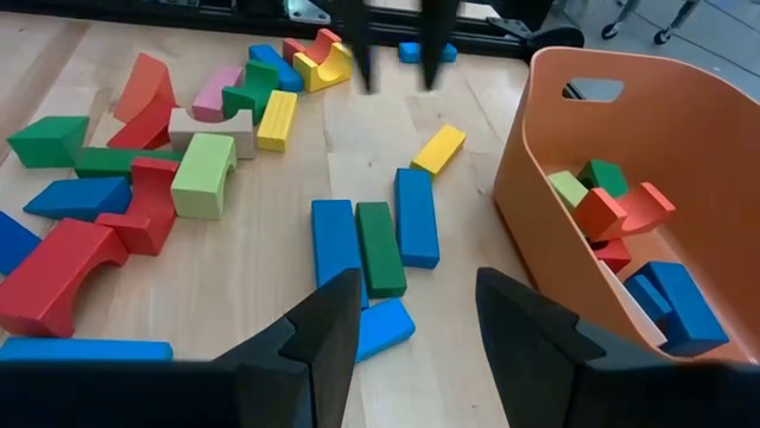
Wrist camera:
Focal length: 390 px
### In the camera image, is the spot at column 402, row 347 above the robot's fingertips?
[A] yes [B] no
[B] no

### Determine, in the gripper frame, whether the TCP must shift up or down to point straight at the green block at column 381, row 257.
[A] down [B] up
[A] down

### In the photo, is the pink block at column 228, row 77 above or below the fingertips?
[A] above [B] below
[A] above

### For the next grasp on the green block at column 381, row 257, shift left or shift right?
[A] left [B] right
[A] left

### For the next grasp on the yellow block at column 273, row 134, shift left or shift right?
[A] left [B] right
[A] left

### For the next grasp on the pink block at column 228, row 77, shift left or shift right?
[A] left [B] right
[A] left

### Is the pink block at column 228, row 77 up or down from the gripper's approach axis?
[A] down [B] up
[B] up

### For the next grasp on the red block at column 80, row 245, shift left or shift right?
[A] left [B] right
[A] left

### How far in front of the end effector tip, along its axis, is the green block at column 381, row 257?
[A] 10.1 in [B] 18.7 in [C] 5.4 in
[C] 5.4 in

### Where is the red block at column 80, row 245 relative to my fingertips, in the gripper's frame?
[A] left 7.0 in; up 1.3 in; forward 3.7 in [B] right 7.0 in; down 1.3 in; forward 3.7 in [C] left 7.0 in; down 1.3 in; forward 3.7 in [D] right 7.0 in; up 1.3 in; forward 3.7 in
[C] left 7.0 in; down 1.3 in; forward 3.7 in

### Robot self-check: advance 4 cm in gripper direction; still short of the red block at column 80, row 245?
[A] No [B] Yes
[B] Yes

